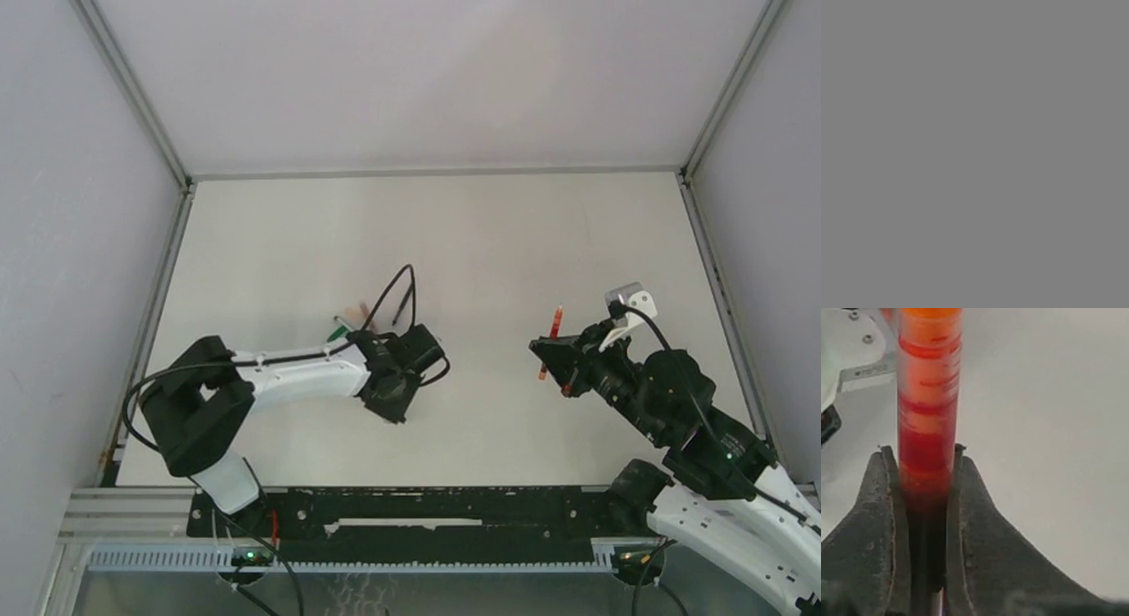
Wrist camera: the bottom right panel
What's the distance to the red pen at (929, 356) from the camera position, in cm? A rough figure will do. The camera is 9 centimetres from the red pen at (929, 356).
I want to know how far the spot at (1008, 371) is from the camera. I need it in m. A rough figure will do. 0.46 metres or so.
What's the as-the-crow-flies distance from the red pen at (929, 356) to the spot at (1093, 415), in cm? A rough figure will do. I'd say 35 centimetres.
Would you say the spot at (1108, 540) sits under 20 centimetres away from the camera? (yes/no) no
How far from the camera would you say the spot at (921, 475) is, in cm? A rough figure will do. Looks like 11 centimetres.
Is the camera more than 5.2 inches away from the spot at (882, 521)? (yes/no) no
